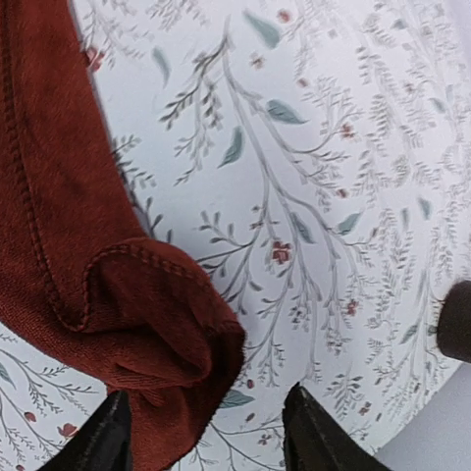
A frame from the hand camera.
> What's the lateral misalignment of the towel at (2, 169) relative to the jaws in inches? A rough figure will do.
4 left
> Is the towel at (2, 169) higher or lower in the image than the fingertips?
higher
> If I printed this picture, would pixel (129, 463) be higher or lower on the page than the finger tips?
lower
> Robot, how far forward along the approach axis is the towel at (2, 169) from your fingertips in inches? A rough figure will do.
3
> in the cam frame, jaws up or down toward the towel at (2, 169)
up
